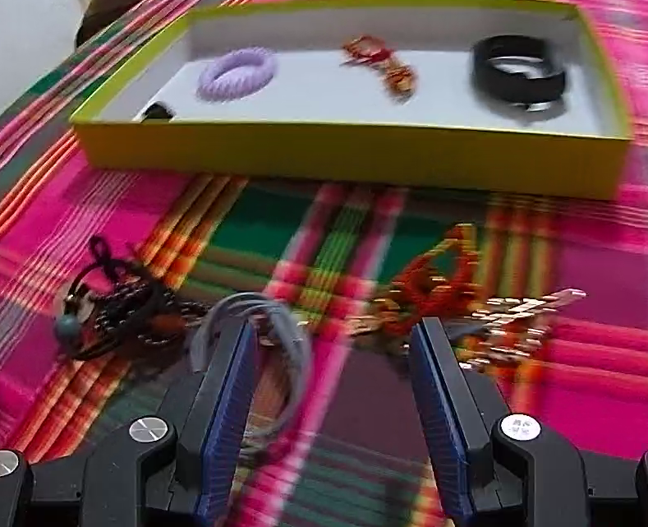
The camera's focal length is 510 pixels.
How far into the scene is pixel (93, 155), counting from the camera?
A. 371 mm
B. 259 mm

B.

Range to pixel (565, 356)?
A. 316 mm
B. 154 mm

B.

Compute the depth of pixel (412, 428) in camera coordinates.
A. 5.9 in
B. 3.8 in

A.

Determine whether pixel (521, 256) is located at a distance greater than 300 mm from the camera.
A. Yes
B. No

B.

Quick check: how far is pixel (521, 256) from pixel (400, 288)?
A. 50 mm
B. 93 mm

A.

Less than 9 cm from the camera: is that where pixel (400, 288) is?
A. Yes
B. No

B.

